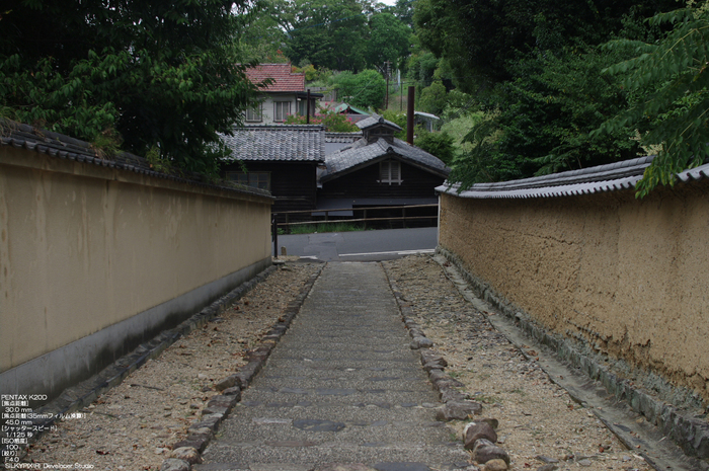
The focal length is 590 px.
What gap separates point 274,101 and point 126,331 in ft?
124

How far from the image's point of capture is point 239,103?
8555mm

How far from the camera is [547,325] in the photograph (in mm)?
7516

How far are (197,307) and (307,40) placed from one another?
58.4 metres

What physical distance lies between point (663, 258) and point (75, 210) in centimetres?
495

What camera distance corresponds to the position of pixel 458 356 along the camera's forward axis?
23.3 feet

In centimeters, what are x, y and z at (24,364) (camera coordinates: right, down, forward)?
(-241, 94, 429)

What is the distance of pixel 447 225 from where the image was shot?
58.8 feet

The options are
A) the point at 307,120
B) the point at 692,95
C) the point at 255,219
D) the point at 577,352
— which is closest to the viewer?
the point at 577,352

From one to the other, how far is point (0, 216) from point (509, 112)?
1041cm

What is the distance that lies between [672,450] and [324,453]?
2338mm

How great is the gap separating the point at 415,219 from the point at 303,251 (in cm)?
1047

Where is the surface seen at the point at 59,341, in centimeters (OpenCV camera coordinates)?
(-243, 87, 484)

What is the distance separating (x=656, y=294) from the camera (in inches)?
184

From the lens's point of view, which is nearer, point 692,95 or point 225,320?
point 692,95

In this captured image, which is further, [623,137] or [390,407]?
[623,137]

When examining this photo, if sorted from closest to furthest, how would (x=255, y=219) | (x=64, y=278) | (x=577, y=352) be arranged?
(x=64, y=278), (x=577, y=352), (x=255, y=219)

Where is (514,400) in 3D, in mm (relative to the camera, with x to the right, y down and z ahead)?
(1453, 1504, 5355)

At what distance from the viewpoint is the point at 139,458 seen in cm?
391

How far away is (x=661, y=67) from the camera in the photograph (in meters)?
3.86

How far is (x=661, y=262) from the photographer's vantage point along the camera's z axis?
15.2ft

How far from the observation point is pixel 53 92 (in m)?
6.97

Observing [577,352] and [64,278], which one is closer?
[64,278]
